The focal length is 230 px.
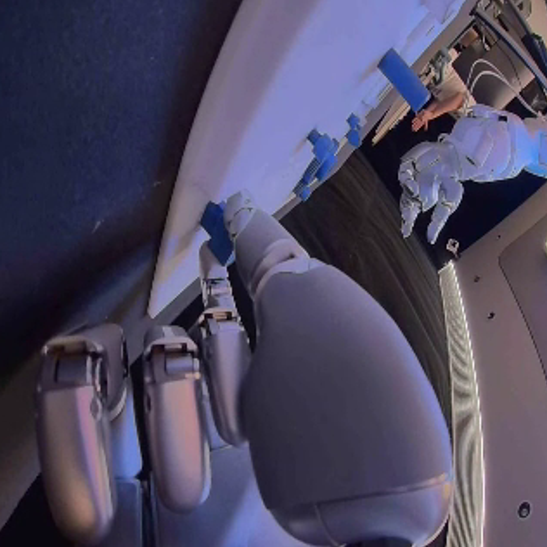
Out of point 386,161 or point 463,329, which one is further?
point 386,161

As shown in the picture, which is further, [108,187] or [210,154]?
[210,154]

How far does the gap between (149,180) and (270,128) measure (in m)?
0.05

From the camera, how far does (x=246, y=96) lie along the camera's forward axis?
69 mm

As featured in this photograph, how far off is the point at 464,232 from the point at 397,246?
3.755ft

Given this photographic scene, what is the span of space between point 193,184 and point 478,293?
2.61 metres

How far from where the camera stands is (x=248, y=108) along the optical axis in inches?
2.79

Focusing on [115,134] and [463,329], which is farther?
[463,329]

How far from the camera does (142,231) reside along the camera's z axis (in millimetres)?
97

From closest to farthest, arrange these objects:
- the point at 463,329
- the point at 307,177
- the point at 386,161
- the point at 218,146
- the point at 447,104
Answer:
the point at 218,146 → the point at 307,177 → the point at 447,104 → the point at 463,329 → the point at 386,161

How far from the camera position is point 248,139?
8.0cm

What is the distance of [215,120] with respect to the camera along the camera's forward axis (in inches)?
3.00

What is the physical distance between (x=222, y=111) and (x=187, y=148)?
2.1 cm

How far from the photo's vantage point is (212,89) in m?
0.07

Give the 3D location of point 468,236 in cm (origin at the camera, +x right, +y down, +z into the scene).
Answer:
(228.1, -41.0, 218.9)

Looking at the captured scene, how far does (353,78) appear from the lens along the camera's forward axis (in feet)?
0.39

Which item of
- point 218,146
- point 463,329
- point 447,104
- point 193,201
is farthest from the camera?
point 463,329

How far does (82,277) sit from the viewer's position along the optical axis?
7.6cm

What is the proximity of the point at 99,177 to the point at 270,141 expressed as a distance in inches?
2.72

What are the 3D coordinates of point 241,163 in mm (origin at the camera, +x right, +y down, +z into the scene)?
(-13, -36, 91)

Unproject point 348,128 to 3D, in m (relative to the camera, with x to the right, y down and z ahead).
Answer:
(0.113, -0.177, 0.323)

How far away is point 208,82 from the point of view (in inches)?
2.78

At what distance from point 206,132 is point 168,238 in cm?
5.3
